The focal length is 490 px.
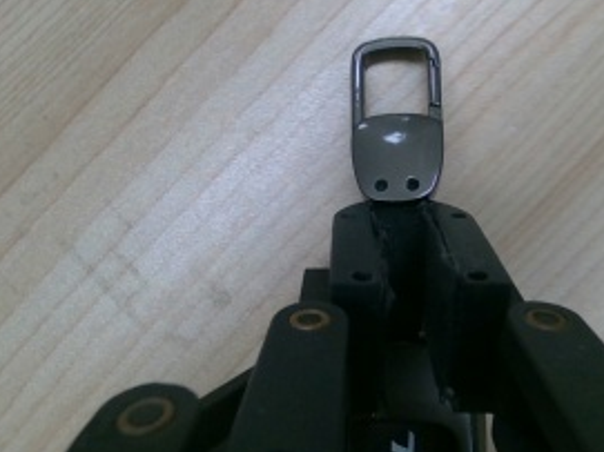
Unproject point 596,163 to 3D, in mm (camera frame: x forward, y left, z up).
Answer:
(117, -76, 16)

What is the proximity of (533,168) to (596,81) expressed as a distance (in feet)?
0.09

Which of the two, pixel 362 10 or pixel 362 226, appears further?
pixel 362 10

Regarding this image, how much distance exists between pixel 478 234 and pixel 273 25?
77mm

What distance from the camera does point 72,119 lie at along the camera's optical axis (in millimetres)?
132

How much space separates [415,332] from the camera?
3.88 inches

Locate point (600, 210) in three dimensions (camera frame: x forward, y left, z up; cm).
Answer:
(11.8, -7.7, 0.4)

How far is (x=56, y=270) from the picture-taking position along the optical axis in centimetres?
13.6

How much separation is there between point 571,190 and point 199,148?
0.319 feet

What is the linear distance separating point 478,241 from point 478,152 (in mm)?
45

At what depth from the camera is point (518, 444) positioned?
0.07 m

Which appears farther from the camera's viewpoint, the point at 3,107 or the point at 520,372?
the point at 3,107

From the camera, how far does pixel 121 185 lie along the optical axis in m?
0.13

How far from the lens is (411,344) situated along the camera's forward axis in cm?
9.9

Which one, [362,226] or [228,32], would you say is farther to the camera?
[228,32]

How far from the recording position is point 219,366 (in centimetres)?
13.4

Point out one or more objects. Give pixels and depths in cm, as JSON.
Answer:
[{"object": "wooden table", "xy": [101, 172], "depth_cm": 13.3}, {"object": "dark metal clasp", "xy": [397, 139], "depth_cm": 9.5}]

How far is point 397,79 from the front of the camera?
121mm
